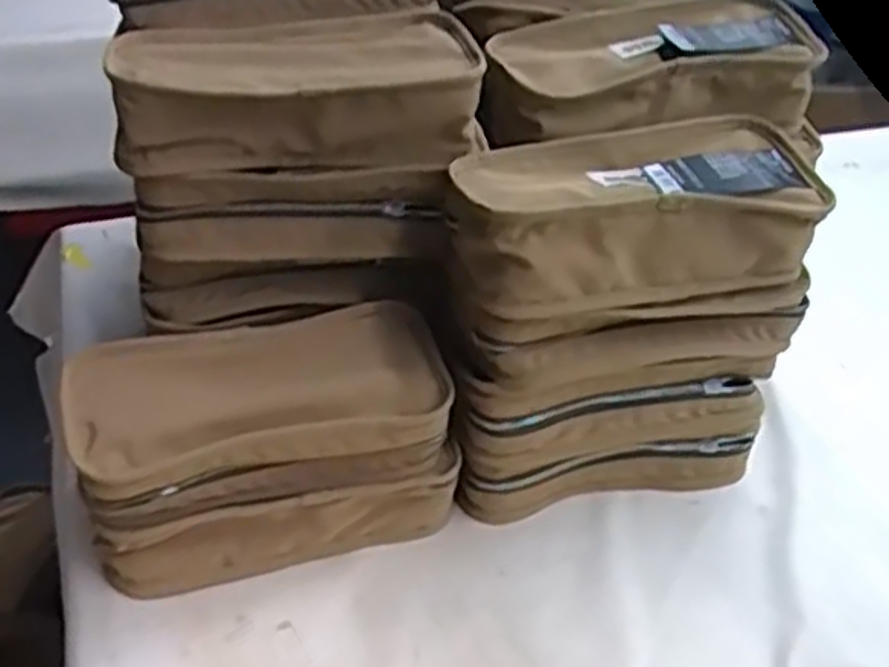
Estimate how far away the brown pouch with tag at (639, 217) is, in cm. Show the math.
Edge pixels: (452, 244), (830, 188)
Real span ≈ 19.8 cm
Span in the image = sqrt((830 - 452)^2 + (244 - 188)^2) = 382 px
Focal length ≈ 940 px
Depth = focal length * real span / span in the image = 940 * 19.8 / 382 = 48.7 cm
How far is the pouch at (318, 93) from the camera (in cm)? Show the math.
Edge pixels: (113, 98), (482, 81)
Real span ≈ 19.5 cm
Span in the image = sqrt((482 - 113)^2 + (98 - 81)^2) = 369 px
Depth = focal length * real span / span in the image = 940 * 19.5 / 369 = 49.7 cm
